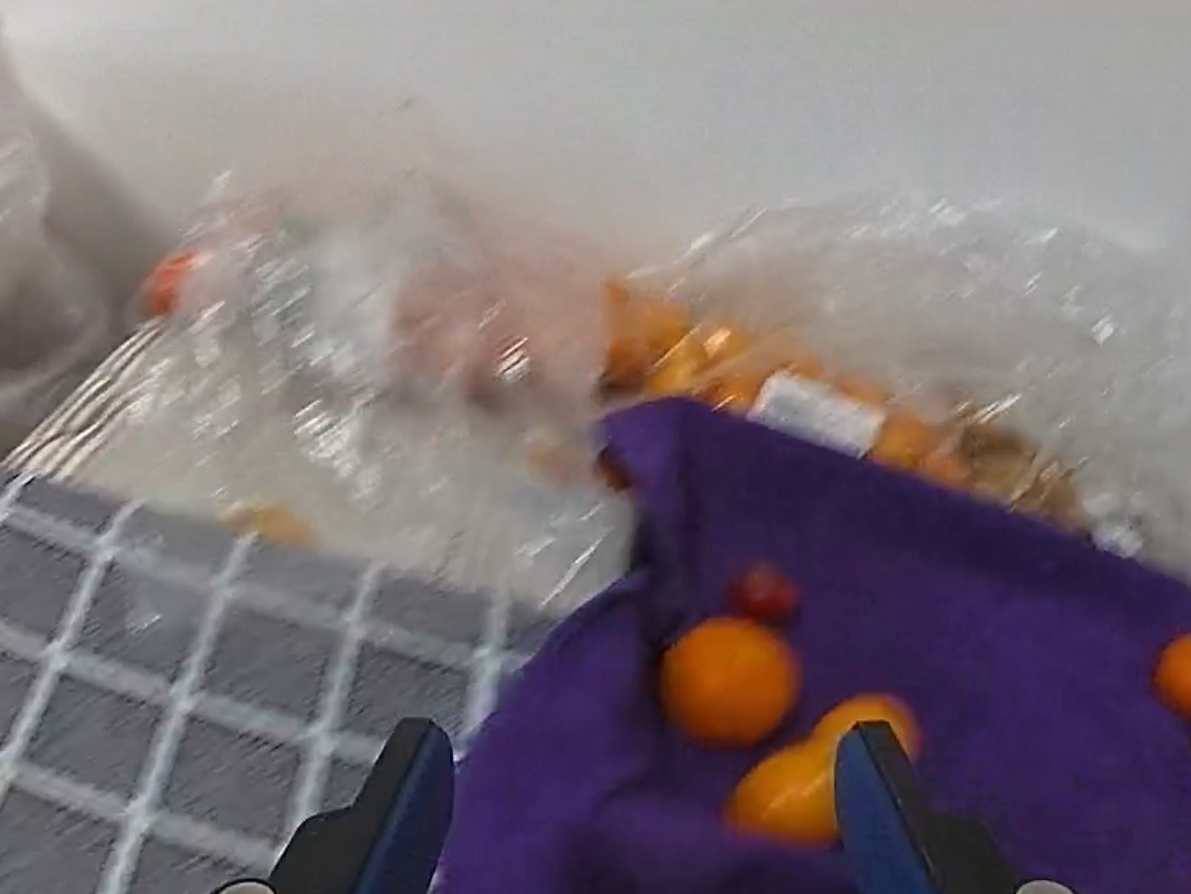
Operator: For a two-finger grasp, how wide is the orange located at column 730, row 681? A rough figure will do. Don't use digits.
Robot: Four centimetres.
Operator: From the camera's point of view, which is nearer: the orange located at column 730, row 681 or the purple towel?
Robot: The purple towel.
